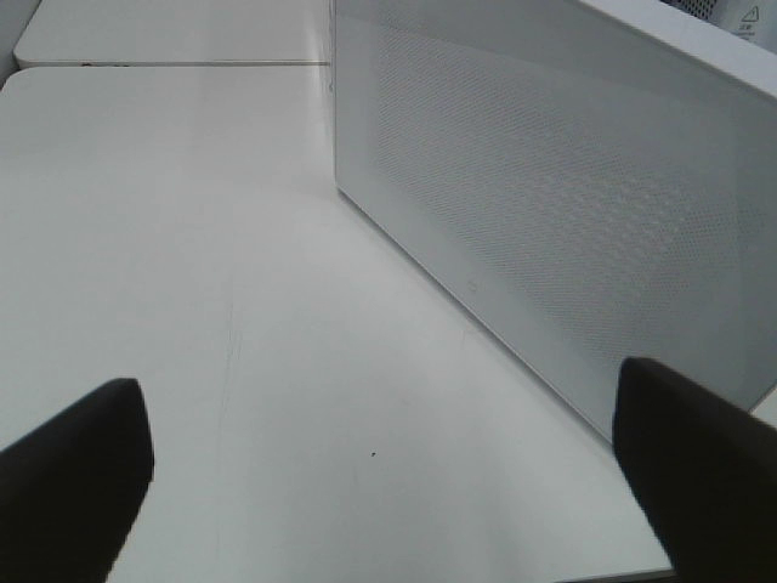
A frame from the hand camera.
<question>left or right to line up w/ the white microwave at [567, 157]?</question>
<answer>Right</answer>
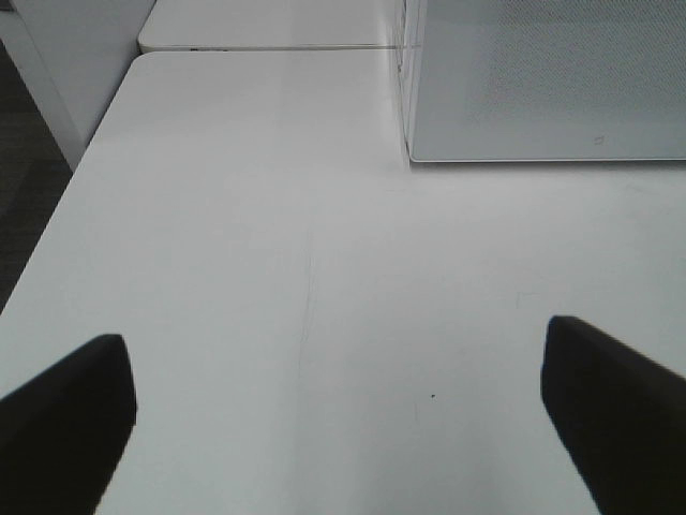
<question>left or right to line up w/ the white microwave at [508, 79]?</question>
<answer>Right</answer>
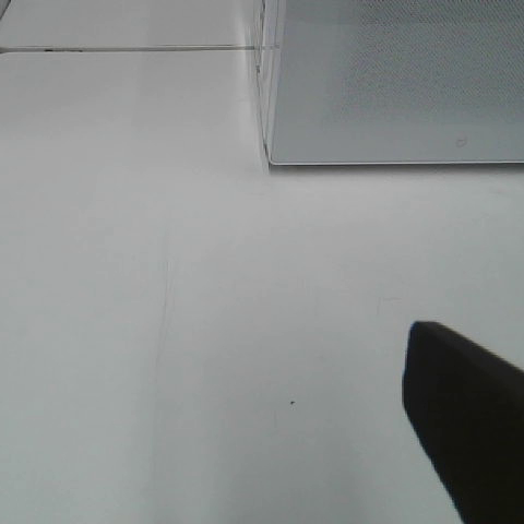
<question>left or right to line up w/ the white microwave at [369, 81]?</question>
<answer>Right</answer>
